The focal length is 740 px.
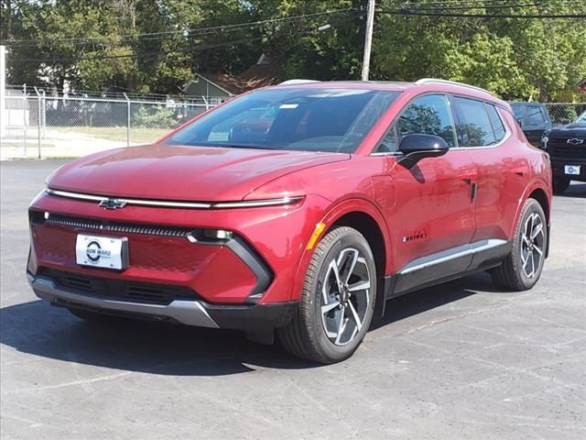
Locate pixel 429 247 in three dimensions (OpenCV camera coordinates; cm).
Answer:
(94, 18, 505)

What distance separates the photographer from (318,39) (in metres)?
50.8

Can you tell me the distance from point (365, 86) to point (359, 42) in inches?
1756

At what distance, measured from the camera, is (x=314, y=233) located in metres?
4.06

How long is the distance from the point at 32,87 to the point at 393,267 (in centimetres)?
6117

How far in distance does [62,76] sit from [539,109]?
53.4 metres

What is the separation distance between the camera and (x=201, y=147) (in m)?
4.94

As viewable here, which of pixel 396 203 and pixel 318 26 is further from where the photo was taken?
pixel 318 26

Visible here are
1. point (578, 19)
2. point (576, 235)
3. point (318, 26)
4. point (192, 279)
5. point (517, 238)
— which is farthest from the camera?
point (318, 26)

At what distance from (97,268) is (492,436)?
2212 millimetres

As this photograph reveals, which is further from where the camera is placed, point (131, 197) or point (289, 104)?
point (289, 104)

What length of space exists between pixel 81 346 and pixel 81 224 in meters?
0.99

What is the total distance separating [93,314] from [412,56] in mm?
37354

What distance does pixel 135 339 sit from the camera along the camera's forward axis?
482 cm

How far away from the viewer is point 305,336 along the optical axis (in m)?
4.12

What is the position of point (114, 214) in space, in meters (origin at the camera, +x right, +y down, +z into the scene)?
(-0.95, -0.03, 3.96)

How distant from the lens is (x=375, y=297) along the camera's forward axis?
15.3 feet

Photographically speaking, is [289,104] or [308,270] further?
[289,104]

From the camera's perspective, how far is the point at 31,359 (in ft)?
14.6

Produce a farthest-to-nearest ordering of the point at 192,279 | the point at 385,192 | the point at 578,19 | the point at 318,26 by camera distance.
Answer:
the point at 318,26 → the point at 578,19 → the point at 385,192 → the point at 192,279

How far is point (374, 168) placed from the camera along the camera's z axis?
4.59 metres

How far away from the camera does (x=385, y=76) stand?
44.1 m

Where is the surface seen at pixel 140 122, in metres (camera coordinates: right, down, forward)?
(-7.39, -4.73, 35.84)
